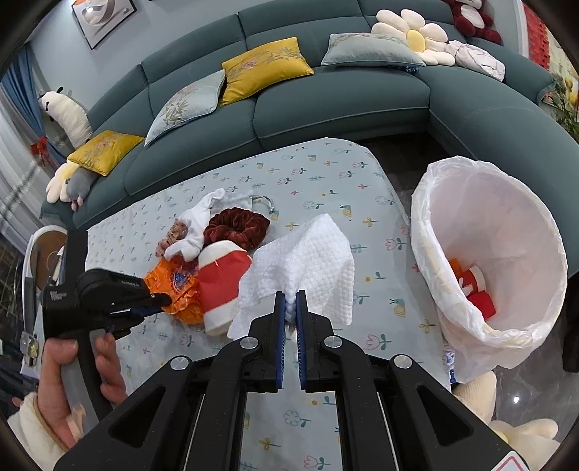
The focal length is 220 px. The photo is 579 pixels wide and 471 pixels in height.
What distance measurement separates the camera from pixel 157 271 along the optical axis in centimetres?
26.8

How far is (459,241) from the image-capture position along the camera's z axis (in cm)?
32.8

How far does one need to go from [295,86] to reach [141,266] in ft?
2.60

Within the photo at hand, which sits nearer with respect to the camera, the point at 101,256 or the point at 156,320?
the point at 156,320

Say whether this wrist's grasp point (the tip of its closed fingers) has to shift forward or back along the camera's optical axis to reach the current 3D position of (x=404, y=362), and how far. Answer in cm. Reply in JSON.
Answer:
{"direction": "back", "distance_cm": 6.7}

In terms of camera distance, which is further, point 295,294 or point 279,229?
point 279,229

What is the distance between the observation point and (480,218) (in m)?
0.27

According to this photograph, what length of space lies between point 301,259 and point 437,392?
102 mm

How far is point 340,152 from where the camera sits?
35.1 centimetres

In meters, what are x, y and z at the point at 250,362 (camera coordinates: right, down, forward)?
(-0.014, 0.042, 0.070)

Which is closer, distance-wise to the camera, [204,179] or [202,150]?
[204,179]

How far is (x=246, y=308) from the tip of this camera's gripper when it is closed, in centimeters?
3.4

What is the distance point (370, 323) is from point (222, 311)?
147 mm

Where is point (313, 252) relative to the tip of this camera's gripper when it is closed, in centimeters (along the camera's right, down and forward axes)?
(1.3, -3.1, 0.9)

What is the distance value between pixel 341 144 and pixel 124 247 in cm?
48.2

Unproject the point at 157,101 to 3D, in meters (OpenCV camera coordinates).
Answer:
(-0.844, -0.897, 1.020)

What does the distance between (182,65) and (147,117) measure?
1.337 feet

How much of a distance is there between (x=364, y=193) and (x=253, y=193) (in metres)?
0.17

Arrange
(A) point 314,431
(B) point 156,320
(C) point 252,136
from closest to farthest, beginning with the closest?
(A) point 314,431 → (B) point 156,320 → (C) point 252,136

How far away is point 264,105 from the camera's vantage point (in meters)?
0.72

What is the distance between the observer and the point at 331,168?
0.33 meters

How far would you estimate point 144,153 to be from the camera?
852mm

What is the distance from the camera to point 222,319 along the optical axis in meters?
0.21

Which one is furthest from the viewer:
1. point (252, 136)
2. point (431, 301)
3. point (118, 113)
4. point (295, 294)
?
point (118, 113)

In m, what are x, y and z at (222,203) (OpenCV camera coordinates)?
(-0.107, -0.063, 0.335)

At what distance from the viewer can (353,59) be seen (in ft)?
2.12

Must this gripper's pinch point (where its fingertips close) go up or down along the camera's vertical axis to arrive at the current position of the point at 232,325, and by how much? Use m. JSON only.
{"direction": "down", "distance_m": 0.019}
